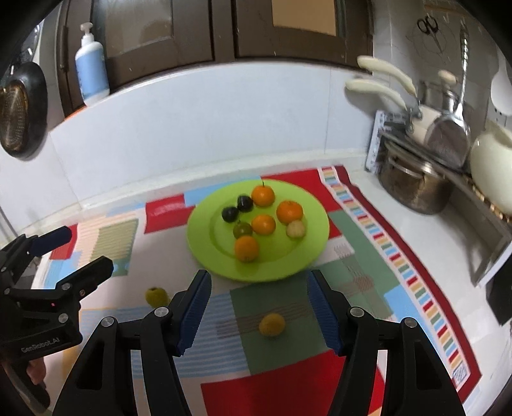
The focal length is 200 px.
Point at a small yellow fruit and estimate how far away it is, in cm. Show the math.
Pixel: (296, 230)
Opposite edges: (286, 229), (305, 229)
Span in pixels = 305 - 286 = 19 px
Actual span ~ 2.8 cm
Depth = focal length * actual span / span in pixels = 200 * 2.8 / 19 = 29.5 cm
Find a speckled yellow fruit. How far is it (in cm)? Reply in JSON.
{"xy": [272, 324], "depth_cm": 18.1}
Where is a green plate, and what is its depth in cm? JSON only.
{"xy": [283, 256], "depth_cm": 25.8}
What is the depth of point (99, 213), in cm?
33.6
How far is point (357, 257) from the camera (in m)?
0.260
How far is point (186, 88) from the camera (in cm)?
26.0
